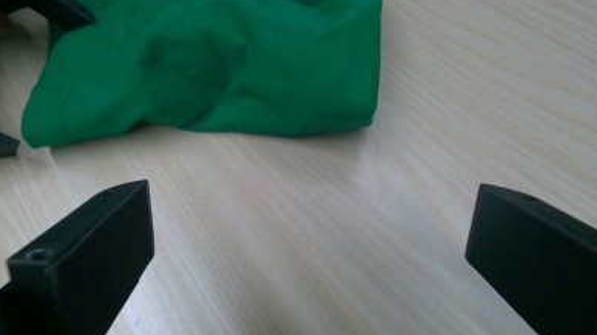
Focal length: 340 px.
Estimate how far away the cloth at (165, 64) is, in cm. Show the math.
True size ~ 17.1 cm
Edges: (45, 64), (379, 64)
Size in pixels = 379 - 45 = 334 px
Depth = focal length * true size / size in pixels = 340 * 17.1 / 334 = 17.4 cm
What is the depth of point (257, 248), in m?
0.158
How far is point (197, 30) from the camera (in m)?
0.162
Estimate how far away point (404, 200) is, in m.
0.167
